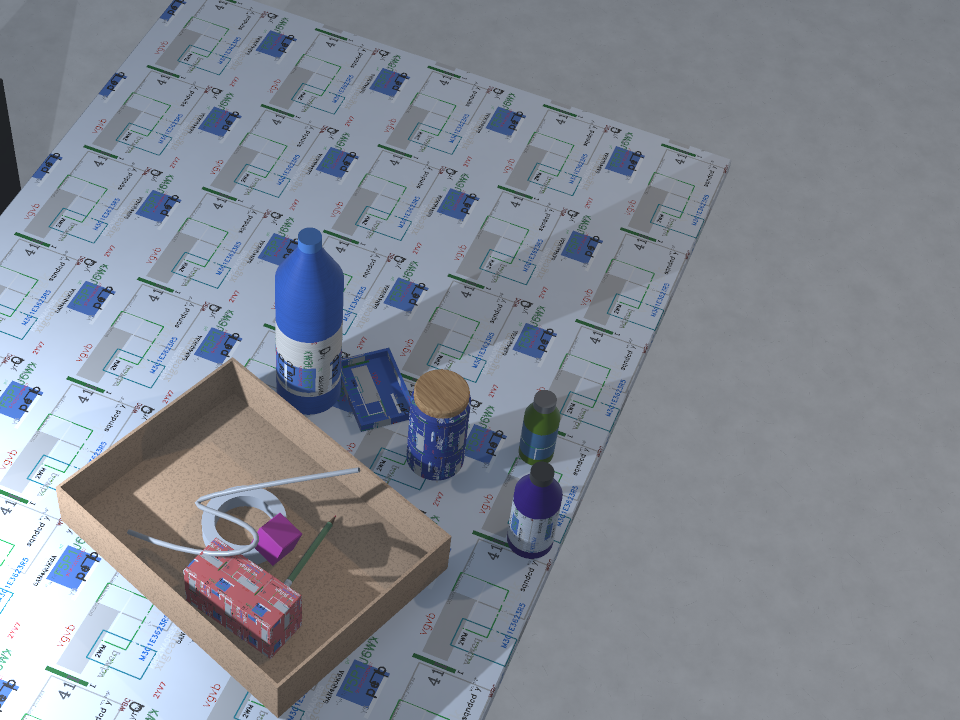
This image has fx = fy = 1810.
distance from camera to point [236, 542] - 2.32 m.
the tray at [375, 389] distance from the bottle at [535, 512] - 0.35 m.
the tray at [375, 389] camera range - 2.49 m.
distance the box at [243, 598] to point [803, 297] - 2.01 m.
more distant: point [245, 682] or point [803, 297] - Point [803, 297].
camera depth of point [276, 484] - 2.25 m.
